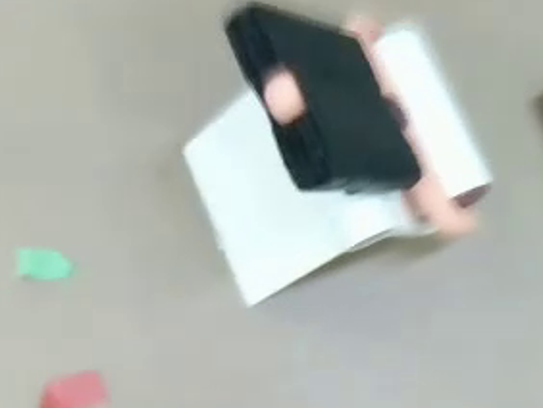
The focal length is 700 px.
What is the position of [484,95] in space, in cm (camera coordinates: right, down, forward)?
(14.0, -7.3, 44.5)

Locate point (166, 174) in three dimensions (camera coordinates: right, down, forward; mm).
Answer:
(-62, -18, 410)

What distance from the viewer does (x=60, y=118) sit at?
16.30 inches

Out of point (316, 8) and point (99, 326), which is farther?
point (316, 8)

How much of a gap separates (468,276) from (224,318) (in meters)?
0.149

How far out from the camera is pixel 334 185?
0.272 m

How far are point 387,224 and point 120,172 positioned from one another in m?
0.171

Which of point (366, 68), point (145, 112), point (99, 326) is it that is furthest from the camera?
point (145, 112)

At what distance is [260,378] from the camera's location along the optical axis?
1.255 feet

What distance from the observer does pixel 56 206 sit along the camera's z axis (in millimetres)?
399

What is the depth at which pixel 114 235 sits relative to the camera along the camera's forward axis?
1.303 feet

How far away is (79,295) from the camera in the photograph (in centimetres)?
38.5

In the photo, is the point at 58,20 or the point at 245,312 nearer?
the point at 245,312

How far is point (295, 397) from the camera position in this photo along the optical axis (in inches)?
15.00

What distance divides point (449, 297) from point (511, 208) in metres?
0.073

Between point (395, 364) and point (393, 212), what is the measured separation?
0.348 ft

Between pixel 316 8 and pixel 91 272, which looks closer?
pixel 91 272

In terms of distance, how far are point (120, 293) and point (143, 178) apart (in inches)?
2.71

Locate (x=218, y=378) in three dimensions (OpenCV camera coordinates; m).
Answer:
(-0.031, 0.096, 0.380)

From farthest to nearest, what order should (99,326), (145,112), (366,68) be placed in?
1. (145,112)
2. (99,326)
3. (366,68)

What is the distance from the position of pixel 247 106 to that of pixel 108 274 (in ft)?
0.402

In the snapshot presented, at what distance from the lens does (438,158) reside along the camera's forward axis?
36.5 cm

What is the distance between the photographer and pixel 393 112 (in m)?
0.328
